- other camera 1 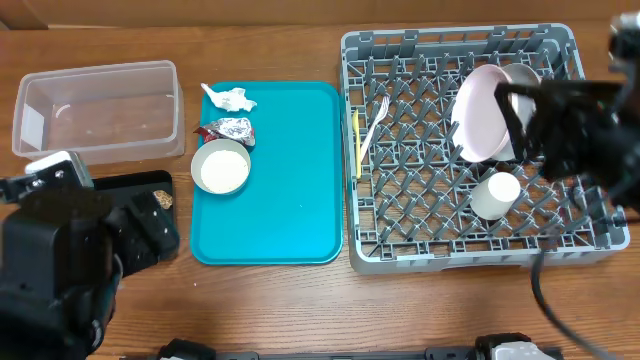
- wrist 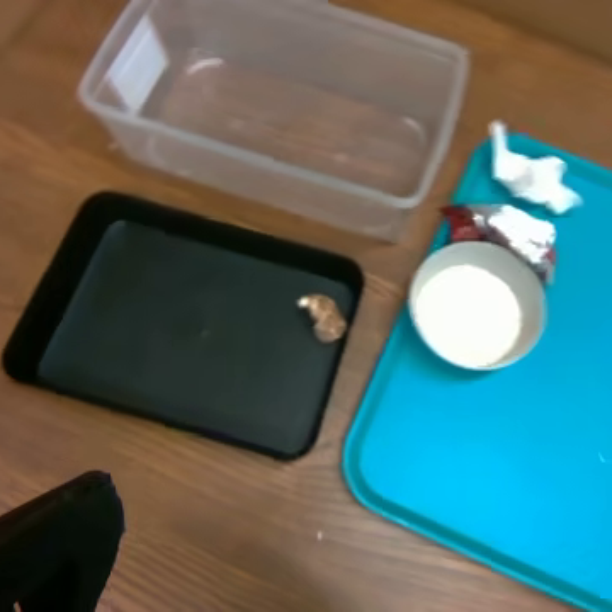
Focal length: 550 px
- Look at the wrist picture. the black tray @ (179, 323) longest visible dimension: 0.273 m
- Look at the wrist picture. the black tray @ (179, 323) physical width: 0.188 m
